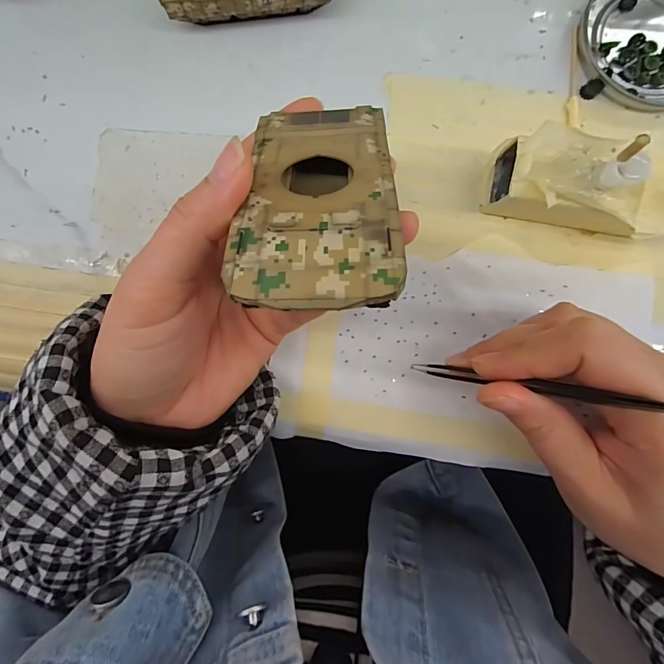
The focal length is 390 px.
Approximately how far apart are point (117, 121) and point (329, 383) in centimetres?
19.2

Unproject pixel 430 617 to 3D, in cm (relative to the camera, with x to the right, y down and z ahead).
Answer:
(5.2, 15.3, 24.4)

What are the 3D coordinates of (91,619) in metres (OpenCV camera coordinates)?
(-0.106, 0.124, 0.183)

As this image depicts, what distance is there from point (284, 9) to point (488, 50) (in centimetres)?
11.4

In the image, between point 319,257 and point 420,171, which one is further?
point 420,171

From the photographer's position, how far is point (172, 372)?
0.445 feet

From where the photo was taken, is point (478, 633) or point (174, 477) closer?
point (174, 477)

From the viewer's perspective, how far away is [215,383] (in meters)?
0.163

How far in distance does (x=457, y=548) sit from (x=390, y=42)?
331 millimetres

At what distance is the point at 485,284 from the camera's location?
211mm

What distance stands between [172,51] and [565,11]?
22.0 cm

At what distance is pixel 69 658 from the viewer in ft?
0.539

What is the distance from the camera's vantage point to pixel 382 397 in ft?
0.700

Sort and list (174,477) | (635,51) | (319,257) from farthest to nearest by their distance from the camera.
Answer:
(635,51) → (174,477) → (319,257)

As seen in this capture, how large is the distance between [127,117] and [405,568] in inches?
12.70

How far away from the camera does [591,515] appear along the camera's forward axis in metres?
0.175

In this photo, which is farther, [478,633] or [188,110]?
[478,633]

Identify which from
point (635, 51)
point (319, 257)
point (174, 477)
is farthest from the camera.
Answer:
point (635, 51)

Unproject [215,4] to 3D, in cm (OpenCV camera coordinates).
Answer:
(-6.1, -17.2, 17.9)

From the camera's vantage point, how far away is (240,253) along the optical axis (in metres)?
0.106

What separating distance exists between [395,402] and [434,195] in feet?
0.369

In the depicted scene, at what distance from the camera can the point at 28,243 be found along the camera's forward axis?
207 mm

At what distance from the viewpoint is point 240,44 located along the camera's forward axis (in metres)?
0.199
